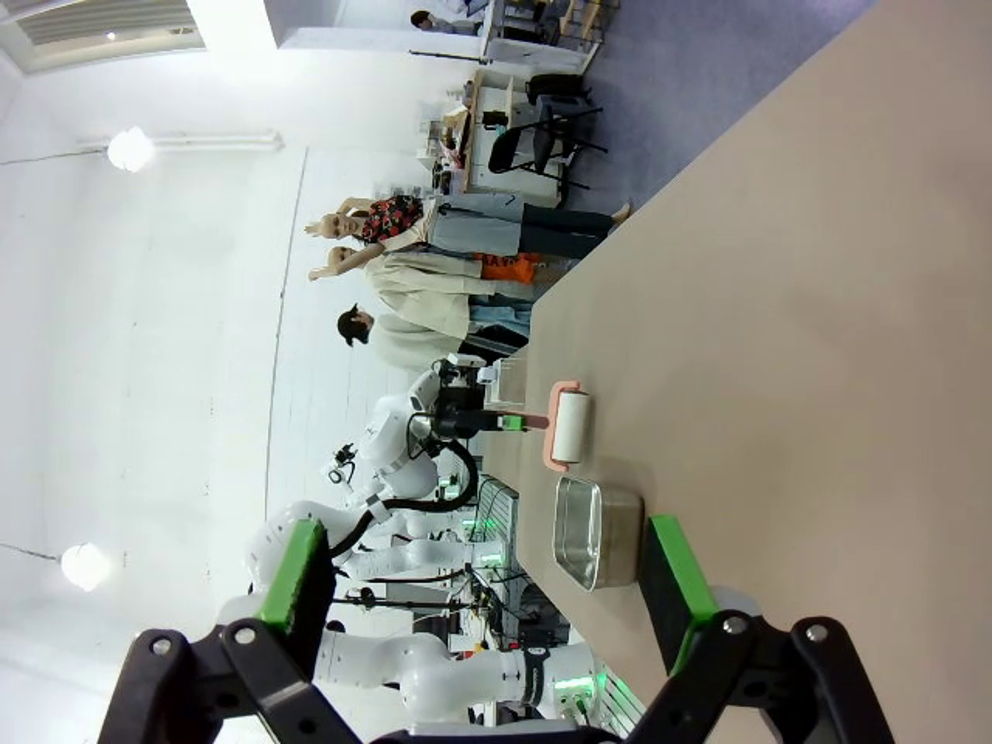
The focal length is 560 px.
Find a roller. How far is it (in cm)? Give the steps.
Pixel: (569, 403)
Edge pixels: (557, 471), (573, 382)
Size in the image = √((573 − 557)² + (471 − 382)²) = 90 px
Real size ≈ 13.6 cm
Distance = focal length × real size ÷ size in the image = 560 × 13.6 ÷ 90 = 84.6 cm
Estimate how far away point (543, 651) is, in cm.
106.4
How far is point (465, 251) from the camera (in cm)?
324.4
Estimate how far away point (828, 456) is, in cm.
33.4
